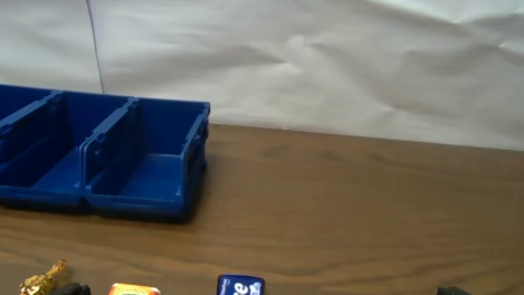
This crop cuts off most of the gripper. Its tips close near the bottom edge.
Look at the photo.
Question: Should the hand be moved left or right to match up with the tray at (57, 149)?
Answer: Easy: left.

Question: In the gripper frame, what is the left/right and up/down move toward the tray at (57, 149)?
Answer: Move the gripper 270 millimeters left and 114 millimeters down.

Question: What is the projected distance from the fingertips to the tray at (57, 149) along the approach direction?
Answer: The tray at (57, 149): 342 millimeters.

